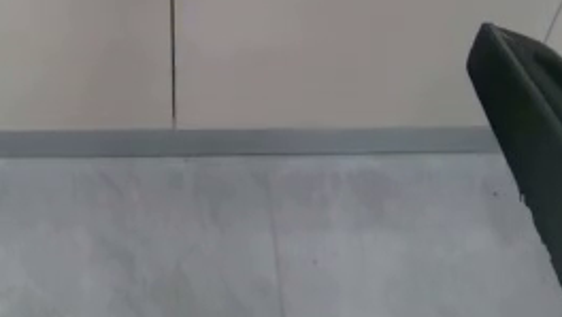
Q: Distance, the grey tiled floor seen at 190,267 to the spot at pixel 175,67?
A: 0.26 m
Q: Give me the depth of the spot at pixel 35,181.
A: 0.94 m
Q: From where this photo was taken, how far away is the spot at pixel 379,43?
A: 0.82 m
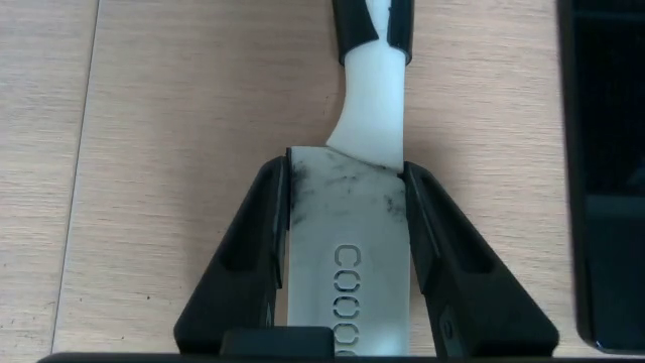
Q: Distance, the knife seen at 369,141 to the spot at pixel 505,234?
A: 0.08 m
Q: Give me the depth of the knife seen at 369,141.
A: 0.13 m
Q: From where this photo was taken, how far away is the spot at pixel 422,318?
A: 0.13 m
